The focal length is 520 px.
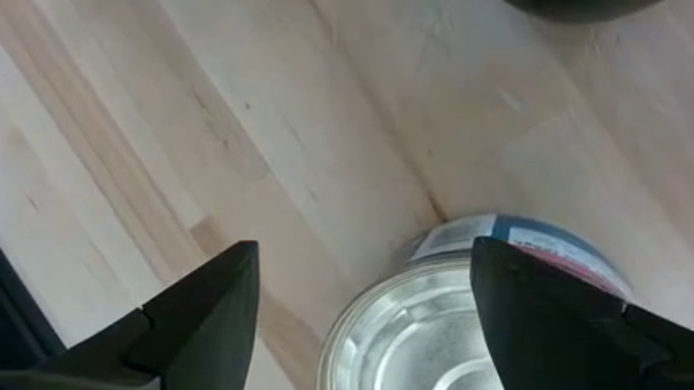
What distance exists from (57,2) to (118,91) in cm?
4.1

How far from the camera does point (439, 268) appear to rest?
11.6cm

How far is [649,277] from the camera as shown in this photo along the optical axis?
0.146 m

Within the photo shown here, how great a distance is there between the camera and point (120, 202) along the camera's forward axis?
0.668 feet

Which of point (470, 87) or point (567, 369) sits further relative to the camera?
point (470, 87)

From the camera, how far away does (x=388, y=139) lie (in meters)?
0.161

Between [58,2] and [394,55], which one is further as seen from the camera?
[58,2]

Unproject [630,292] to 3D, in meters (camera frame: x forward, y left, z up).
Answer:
(0.148, -0.078, -0.027)

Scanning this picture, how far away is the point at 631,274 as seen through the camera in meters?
0.148

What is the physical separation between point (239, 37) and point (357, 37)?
40mm

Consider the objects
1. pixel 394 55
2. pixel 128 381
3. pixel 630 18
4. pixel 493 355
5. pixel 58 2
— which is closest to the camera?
pixel 128 381

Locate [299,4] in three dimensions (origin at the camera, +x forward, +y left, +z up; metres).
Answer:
(0.158, 0.015, 0.059)

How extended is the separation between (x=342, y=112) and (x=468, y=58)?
41 millimetres

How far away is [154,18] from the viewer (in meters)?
0.177

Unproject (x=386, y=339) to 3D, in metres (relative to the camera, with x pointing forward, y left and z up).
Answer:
(0.123, -0.009, -0.033)

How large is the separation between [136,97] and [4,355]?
15.7 cm

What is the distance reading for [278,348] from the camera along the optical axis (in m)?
0.197

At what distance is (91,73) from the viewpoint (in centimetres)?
19.2

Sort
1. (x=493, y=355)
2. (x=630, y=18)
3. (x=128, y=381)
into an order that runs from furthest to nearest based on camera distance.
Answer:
1. (x=630, y=18)
2. (x=493, y=355)
3. (x=128, y=381)

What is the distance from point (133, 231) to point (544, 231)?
0.497 ft

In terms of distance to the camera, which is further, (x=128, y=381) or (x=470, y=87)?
(x=470, y=87)

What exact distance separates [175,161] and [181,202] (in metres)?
0.015

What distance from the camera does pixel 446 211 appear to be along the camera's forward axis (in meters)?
0.161
